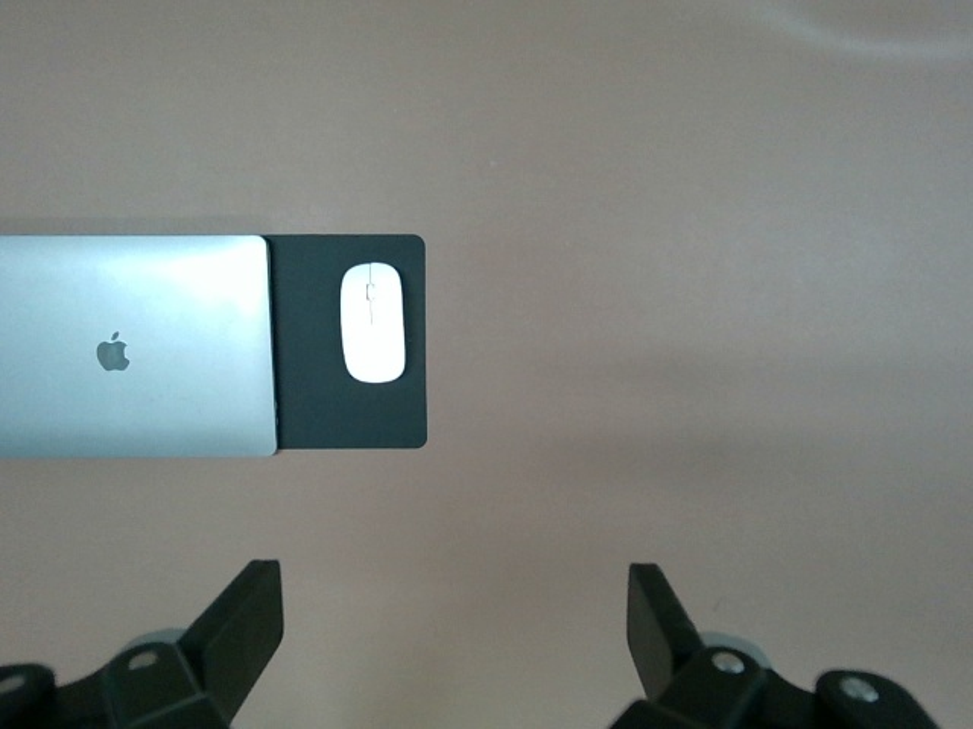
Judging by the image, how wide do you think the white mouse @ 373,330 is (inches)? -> Roughly 2.3 in.
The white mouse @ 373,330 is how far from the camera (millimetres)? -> About 560 mm from the camera.
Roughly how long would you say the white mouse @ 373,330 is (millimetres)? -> Somewhere around 114 mm.
